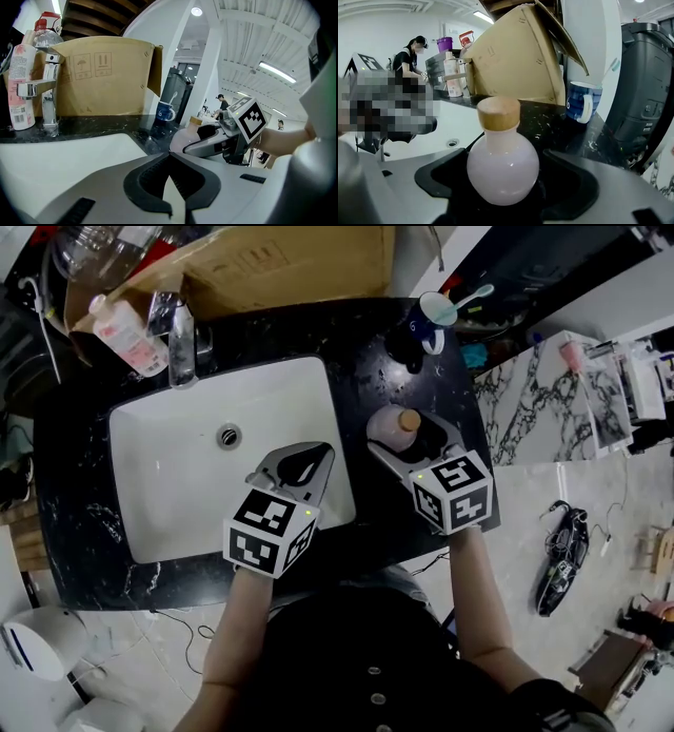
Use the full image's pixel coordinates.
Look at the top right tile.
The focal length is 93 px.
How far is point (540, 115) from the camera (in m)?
0.242
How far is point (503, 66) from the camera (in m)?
0.309
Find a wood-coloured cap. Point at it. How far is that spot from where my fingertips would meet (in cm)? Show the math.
Where the fingertips would meet: at (498, 147), depth ≈ 10.7 cm
Wood-coloured cap: at (498, 111), depth ≈ 4.9 cm
Forward = object depth - fingertip depth = 4.9 - 10.7 = -5.8 cm
Right of the fingertips ≈ 0.4 cm
Down from the fingertips ≈ -4.9 cm
Distance = sqrt(forward^2 + right^2 + down^2) = sqrt((-5.8)^2 + 0.4^2 + (-4.9)^2) = 7.6 cm
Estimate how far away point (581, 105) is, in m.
0.157
